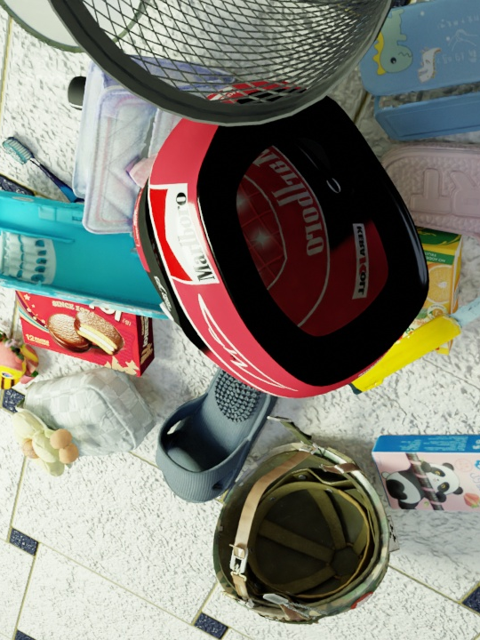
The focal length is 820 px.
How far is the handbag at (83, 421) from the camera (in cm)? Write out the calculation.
Opposite edges: (15, 439), (140, 394)
Real span: about 16.0 cm
Span in the image = sqrt((140 - 15)^2 + (439 - 394)^2) = 133 px
Depth = focal length * real span / span in the image = 820 * 16.0 / 133 = 98.6 cm
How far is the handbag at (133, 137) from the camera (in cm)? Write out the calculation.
Opposite edges: (143, 99), (85, 228)
Real span: about 12.6 cm
Span in the image = sqrt((143 - 85)^2 + (228 - 99)^2) = 141 px
Depth = focal length * real span / span in the image = 820 * 12.6 / 141 = 73.3 cm
